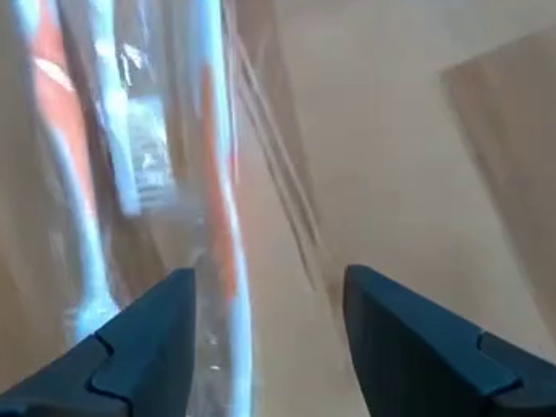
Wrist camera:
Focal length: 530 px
### How far away from the viewer does the spot at (312, 210) sit? Roughly is fine.
6 inches

### the depth at the orange-handled toothbrushes seen at (217, 212)? Roughly is fine.
6 inches

### The orange-handled toothbrushes seen at (217, 212) to the spot at (123, 236), how far? Roughly is fine.
1 inch

### Distance of the spot at (327, 217) from the lens? Roughly is fine.
6 inches

### Does the camera see the spot at (383, 88) from a shorter distance than the spot at (535, 364)? Yes or no?
No

### Give me the direct distance from the spot at (535, 364) to the spot at (115, 194). Roughly is fine.
4 inches

